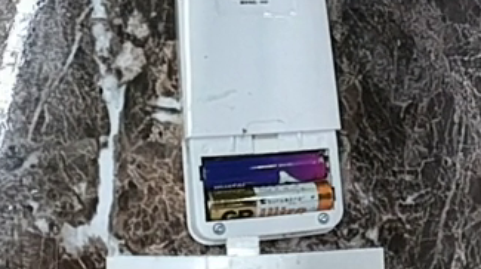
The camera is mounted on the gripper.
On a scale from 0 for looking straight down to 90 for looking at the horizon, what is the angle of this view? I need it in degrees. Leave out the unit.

13

